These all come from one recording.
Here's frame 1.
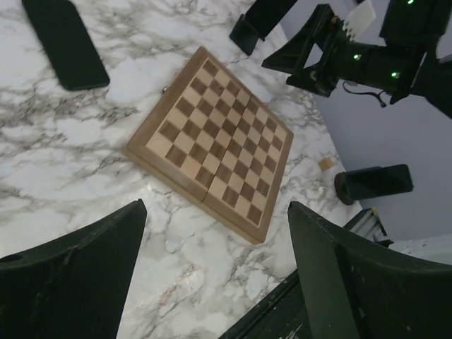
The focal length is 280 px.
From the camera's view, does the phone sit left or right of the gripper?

left

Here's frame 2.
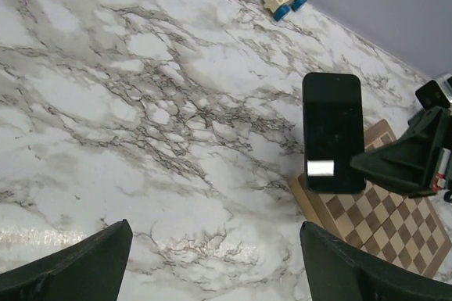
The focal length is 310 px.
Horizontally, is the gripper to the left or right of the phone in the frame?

left

